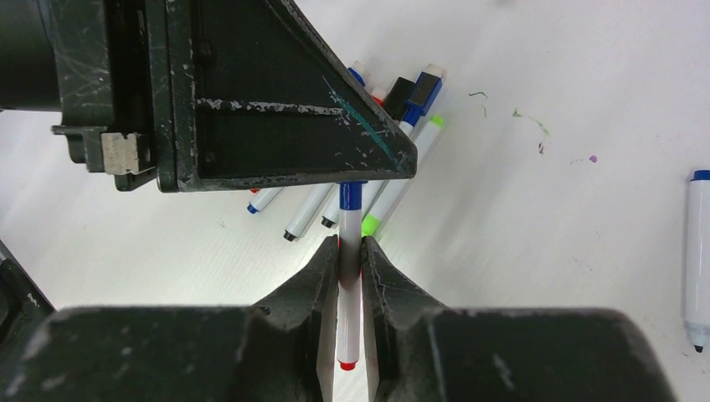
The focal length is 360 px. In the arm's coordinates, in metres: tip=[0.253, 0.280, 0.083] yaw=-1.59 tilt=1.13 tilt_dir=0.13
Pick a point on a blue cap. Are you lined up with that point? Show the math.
Blue cap: at (701, 175)
Going straight down, the gripper lands at: (349, 242)
Error right in the image ≈ 0.156 m
Error up in the image ≈ 0.034 m
Image right, in the arm's axes = (cos(yaw), sin(yaw)) = (cos(-1.59), sin(-1.59)) = (-0.019, -1.000)
Image up, in the arm's axes = (-sin(yaw), cos(yaw)) = (1.000, -0.019)
Move = error right * image right + error up * image up = 0.156 * (-0.019, -1.000) + 0.034 * (1.000, -0.019) = (0.031, -0.157) m
Goal = tip + move = (0.253, 0.280) + (0.031, -0.157) = (0.284, 0.123) m
Length of the move = sqrt(0.031^2 + (-0.157)^2) = 0.160 m
Lined up (within 0.02 m)? 0.160 >= 0.02, so no
